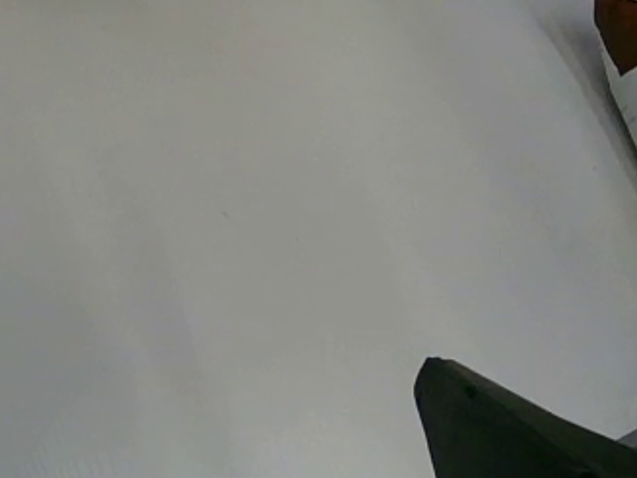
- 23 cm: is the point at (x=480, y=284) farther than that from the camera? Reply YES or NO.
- YES
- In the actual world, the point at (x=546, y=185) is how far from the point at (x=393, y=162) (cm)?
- Around 14 cm
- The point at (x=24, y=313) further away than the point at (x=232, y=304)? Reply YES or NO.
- NO
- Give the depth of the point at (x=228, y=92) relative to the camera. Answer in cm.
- Around 48 cm
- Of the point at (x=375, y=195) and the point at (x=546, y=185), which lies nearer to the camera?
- The point at (x=375, y=195)
